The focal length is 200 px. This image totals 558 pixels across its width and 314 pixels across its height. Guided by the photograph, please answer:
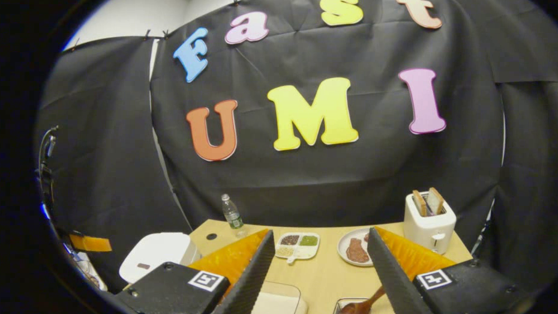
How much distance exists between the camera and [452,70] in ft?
1.530

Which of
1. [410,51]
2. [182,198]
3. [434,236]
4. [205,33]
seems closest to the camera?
[434,236]

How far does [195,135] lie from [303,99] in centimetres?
55.8

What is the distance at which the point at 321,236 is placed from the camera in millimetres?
652

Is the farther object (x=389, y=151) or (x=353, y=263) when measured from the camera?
(x=389, y=151)

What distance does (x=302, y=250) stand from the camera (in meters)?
0.586

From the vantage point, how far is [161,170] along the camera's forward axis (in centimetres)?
91.0

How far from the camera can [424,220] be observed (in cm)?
36.3

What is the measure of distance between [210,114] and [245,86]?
0.730 ft

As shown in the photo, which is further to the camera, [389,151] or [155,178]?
[155,178]

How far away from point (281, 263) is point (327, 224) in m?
0.323

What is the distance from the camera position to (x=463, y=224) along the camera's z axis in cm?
54.5

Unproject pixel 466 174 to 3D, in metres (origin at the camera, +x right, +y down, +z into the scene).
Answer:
(0.785, 0.087, 0.517)

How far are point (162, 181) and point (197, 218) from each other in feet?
1.103

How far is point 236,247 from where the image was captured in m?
0.117

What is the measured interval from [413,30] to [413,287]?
97.4 centimetres

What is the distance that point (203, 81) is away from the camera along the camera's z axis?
82.7cm

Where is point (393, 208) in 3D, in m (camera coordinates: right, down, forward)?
(0.467, 0.247, 0.669)

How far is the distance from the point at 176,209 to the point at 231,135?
1.999 ft

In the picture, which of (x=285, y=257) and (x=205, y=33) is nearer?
(x=285, y=257)

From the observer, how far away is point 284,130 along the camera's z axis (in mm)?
793

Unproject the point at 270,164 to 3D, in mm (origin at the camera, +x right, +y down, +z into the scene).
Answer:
(-38, 38, 830)

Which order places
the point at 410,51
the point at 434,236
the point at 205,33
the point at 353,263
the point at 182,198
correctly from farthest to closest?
the point at 182,198
the point at 205,33
the point at 410,51
the point at 353,263
the point at 434,236
